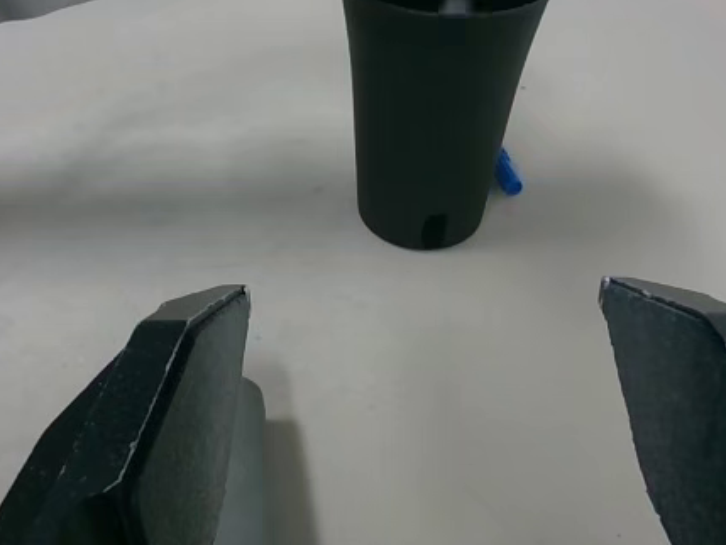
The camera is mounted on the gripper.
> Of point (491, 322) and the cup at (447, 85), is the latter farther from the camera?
no
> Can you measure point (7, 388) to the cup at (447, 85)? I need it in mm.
175
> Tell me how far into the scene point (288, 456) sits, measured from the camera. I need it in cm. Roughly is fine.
20
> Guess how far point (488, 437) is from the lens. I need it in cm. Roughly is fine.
21
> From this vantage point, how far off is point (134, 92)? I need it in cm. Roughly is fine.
35
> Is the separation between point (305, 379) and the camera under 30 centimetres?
yes
